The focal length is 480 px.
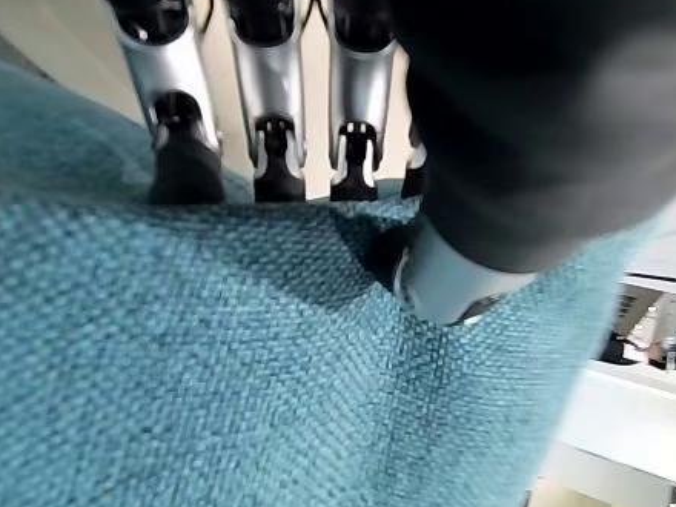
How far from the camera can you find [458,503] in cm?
12.8

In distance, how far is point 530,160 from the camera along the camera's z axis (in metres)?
0.063

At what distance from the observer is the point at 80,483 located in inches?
3.76

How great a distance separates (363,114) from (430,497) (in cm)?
10.4

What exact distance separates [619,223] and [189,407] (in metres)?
0.088

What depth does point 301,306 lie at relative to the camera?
0.109 m

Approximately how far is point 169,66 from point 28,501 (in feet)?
0.314

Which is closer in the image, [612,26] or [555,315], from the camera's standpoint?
[612,26]

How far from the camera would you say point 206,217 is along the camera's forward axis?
4.00 inches

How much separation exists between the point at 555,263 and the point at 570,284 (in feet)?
0.193

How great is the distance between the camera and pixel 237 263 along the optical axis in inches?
4.08

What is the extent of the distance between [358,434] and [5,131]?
0.106m

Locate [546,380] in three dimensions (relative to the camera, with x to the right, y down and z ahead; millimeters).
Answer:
(59, 36, 135)

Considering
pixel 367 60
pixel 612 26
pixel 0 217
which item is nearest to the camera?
pixel 612 26

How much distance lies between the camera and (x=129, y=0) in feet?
0.322

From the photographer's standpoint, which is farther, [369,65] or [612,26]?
[369,65]

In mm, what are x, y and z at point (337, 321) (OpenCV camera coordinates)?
(0, 16, 113)

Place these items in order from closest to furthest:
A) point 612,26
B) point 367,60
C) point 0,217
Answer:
point 612,26 < point 0,217 < point 367,60

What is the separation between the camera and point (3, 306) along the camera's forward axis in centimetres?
9.3

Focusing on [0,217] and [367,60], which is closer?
[0,217]

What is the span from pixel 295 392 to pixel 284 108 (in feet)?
0.238

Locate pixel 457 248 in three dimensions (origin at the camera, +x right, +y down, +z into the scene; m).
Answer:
(0.021, -0.001, 0.084)

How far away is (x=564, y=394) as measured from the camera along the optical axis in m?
0.143
